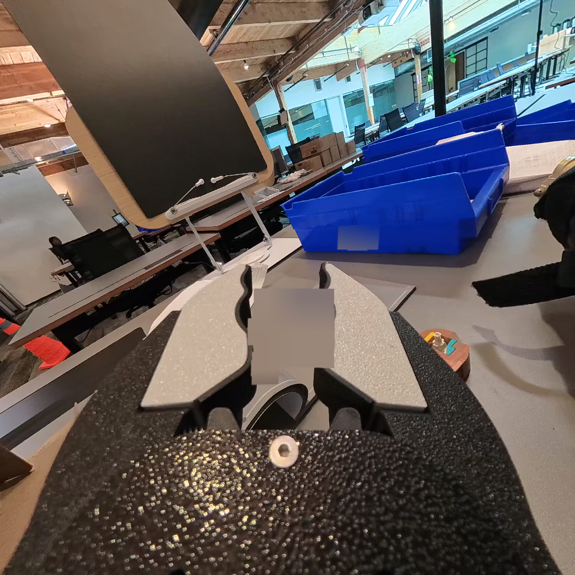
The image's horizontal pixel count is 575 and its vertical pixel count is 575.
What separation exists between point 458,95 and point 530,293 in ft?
21.901

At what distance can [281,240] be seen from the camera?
23.44 inches

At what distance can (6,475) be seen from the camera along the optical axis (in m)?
0.229

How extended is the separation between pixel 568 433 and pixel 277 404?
17.7 centimetres

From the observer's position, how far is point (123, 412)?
59mm

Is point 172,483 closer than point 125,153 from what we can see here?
Yes

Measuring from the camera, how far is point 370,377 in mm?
68

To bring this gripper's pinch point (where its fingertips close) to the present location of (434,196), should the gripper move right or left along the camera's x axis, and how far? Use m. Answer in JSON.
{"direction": "right", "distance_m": 0.167}

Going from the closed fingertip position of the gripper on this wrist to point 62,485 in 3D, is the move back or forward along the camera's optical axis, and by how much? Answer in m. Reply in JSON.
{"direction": "back", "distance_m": 0.096}

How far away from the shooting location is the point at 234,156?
525 mm

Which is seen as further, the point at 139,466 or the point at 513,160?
the point at 513,160

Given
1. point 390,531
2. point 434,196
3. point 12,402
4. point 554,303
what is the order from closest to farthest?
point 390,531 < point 554,303 < point 434,196 < point 12,402

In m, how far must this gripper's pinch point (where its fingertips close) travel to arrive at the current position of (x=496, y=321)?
0.192

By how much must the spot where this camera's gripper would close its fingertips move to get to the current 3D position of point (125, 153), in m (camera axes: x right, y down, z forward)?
(-0.294, -0.233, 0.295)

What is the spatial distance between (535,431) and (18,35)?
5.300 m

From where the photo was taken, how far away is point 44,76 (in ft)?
11.767

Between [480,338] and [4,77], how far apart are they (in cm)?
594.1

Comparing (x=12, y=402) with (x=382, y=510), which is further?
(x=12, y=402)

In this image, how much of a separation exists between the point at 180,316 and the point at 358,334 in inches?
2.53

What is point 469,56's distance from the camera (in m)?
4.761

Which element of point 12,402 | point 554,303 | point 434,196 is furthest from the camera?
point 12,402

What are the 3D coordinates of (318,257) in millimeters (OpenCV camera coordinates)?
(57, -55, 446)

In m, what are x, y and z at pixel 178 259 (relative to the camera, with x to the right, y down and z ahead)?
(-0.701, -0.182, 1.549)

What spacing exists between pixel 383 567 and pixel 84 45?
0.723 meters

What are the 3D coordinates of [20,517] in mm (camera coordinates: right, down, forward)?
(-221, 190, 199)

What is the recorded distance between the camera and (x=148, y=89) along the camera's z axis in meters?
0.462

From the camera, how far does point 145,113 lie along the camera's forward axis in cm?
45.6
